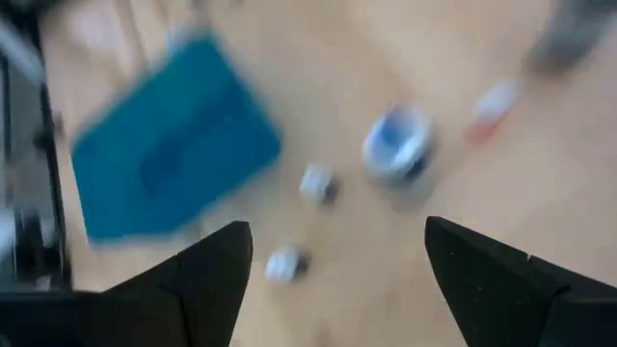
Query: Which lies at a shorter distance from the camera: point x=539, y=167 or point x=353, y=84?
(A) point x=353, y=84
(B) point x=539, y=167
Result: (B)
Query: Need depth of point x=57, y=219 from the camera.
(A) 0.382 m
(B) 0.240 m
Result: (A)
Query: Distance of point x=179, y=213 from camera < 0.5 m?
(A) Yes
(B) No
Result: (A)
